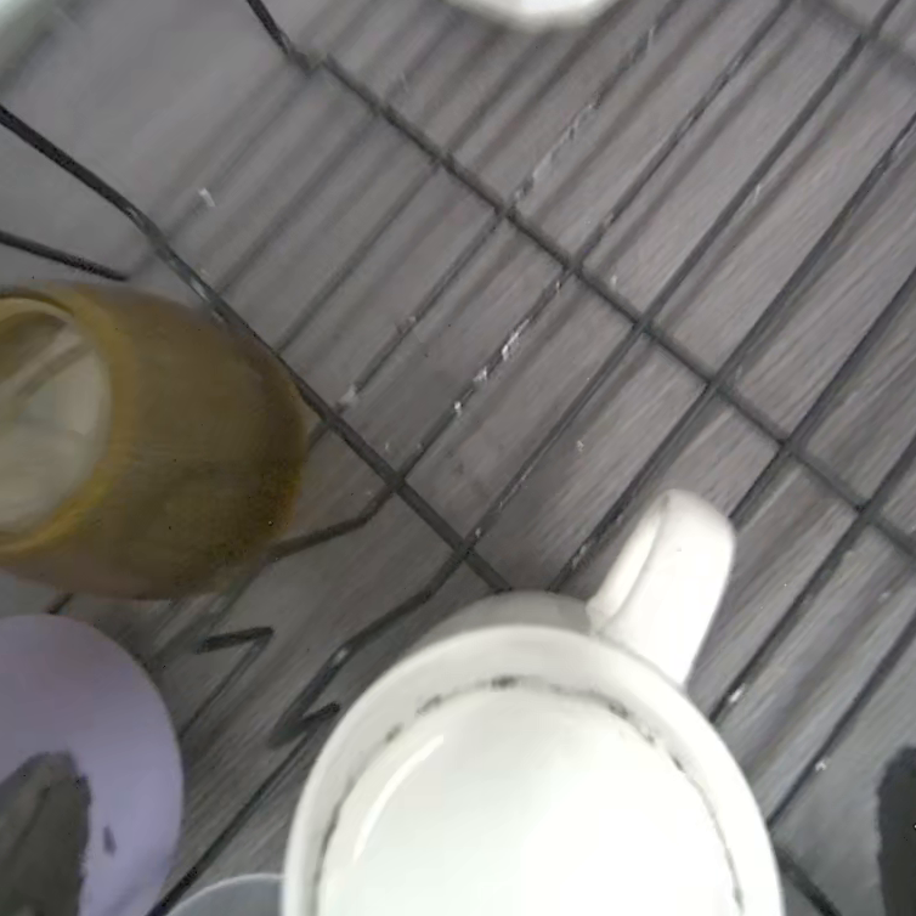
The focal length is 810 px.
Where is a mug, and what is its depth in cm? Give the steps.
Location: (529, 870)
Edges: (301, 796), (752, 796)
Apparent size = 752 - 301 = 451 px
Physical size: about 7.4 cm
Depth = focal length * physical size / apparent size = 810 * 7.4 / 451 = 13.3 cm
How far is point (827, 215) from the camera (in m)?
0.256
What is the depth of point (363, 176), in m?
0.273
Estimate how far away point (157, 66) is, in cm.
29.1
